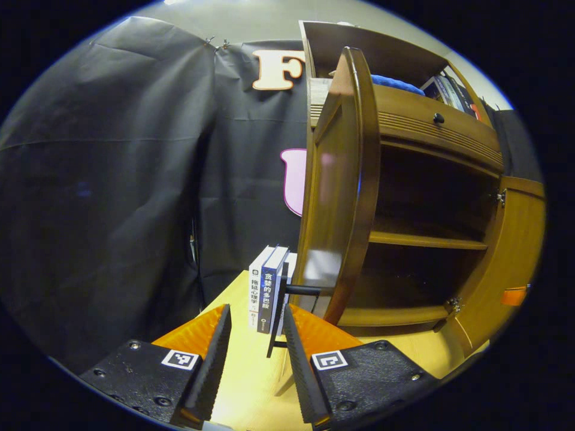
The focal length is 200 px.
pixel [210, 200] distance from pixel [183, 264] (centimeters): 30
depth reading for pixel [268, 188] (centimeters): 74
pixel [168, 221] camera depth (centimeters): 46
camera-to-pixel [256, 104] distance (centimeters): 68
